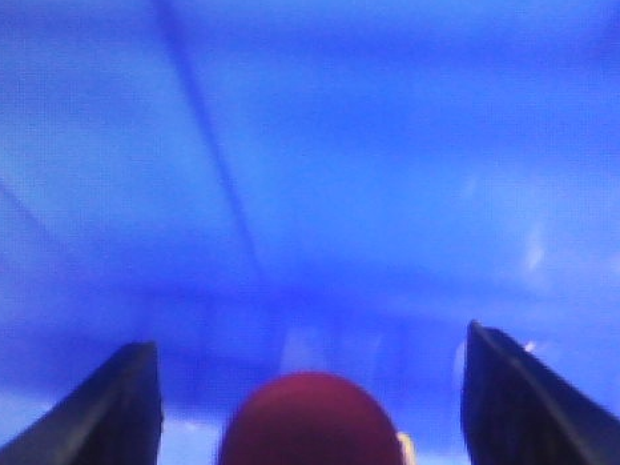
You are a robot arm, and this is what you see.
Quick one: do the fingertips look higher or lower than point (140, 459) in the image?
higher
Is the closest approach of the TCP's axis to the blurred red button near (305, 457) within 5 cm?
yes
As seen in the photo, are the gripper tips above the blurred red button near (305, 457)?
yes
